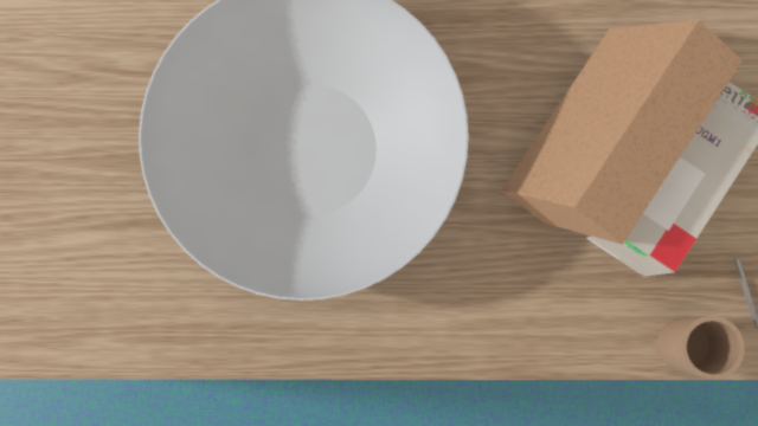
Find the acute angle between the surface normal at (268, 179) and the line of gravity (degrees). 0°
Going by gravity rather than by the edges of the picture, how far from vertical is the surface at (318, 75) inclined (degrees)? 63°
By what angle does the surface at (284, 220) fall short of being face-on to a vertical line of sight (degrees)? 27°
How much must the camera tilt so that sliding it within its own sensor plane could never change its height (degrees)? 6°
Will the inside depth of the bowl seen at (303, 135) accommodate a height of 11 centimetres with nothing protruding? no
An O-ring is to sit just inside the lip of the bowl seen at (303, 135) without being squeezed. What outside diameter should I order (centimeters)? 21 centimetres
